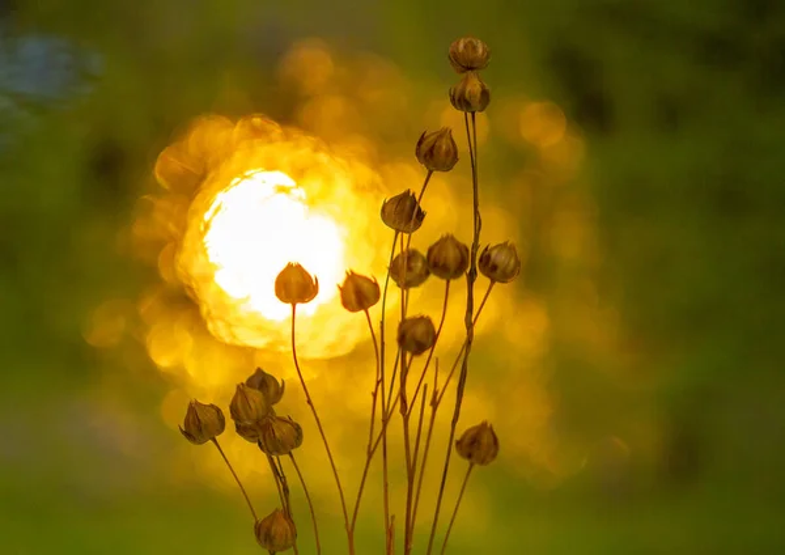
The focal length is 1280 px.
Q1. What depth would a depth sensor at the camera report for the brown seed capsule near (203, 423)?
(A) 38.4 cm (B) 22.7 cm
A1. (B)

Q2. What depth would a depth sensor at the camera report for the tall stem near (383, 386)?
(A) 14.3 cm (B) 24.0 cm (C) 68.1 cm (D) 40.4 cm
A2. (B)

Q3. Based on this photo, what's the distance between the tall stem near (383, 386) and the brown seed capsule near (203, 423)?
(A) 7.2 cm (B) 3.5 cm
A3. (B)

